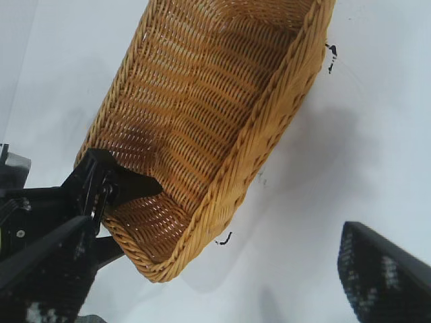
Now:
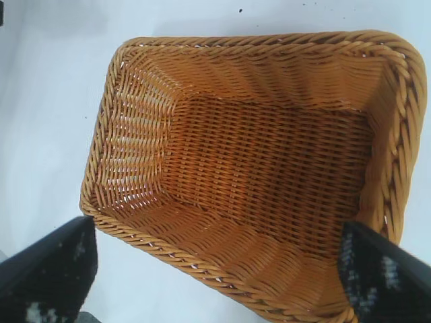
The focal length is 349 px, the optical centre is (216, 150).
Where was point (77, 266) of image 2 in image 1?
on the gripper
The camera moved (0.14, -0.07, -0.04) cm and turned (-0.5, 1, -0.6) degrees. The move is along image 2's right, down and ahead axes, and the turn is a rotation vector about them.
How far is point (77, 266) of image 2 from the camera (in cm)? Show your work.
Match in image 1: it moves with the camera, so can't triangulate
Depth: about 10.8 cm
